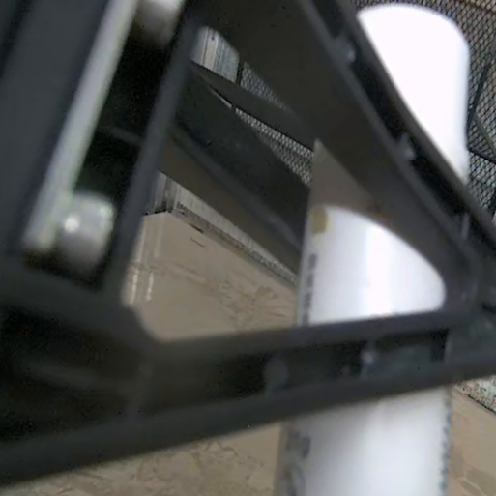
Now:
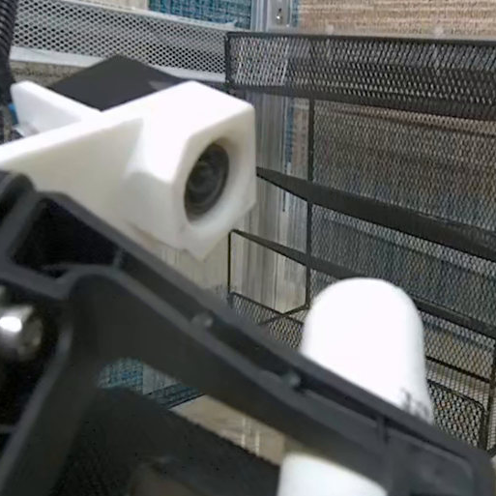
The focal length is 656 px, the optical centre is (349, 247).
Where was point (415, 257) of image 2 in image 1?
hidden
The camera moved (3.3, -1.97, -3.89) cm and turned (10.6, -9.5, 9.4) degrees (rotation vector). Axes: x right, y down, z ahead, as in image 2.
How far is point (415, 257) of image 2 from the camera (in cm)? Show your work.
Same point in image 1: hidden, so can't triangulate
Depth ≈ 69.8 cm
